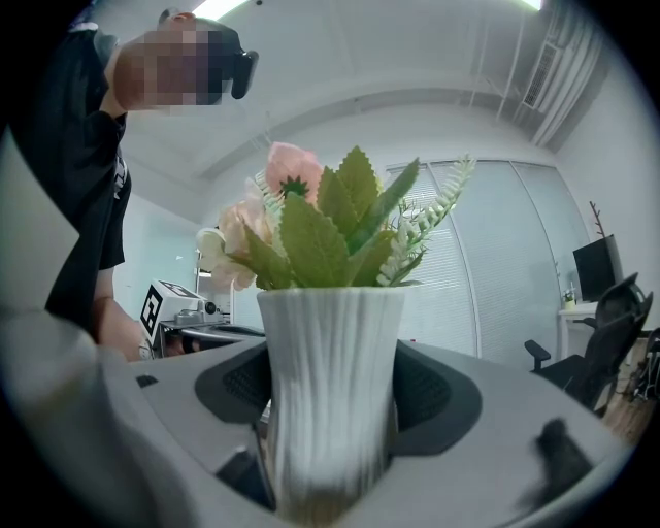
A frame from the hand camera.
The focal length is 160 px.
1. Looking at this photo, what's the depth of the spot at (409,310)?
about 1.055 metres
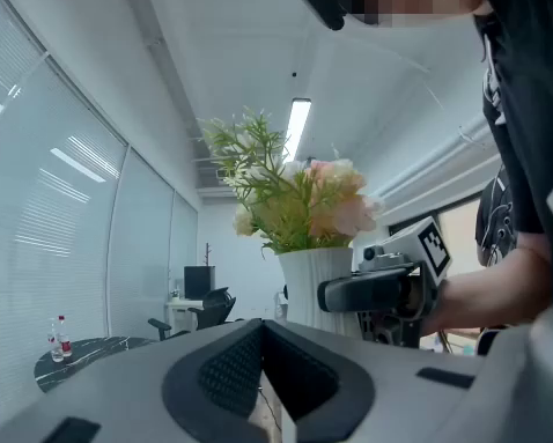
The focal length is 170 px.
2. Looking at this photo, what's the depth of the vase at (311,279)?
about 0.142 metres
